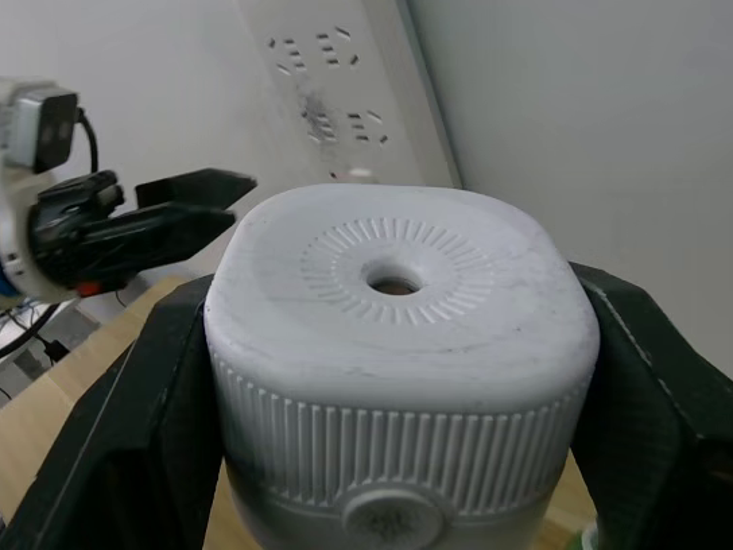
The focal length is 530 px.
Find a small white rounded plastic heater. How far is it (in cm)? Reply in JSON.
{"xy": [403, 337], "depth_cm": 6.7}
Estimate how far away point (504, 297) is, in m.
0.075
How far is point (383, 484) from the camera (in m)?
0.065
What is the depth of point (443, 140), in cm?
27.4
